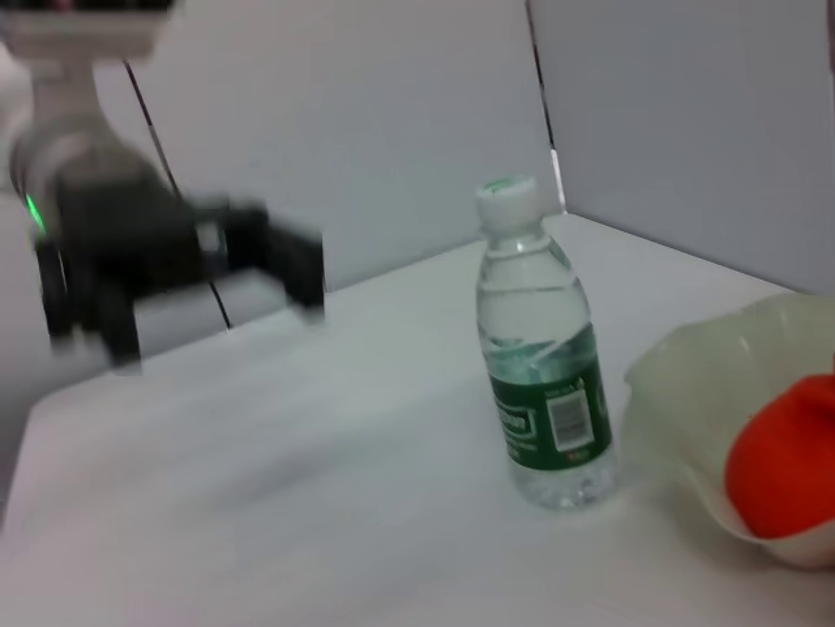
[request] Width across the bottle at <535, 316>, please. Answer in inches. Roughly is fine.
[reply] Around 2 inches
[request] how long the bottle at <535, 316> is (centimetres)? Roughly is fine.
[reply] Around 18 centimetres
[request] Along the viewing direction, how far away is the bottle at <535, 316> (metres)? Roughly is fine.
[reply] Around 0.39 metres
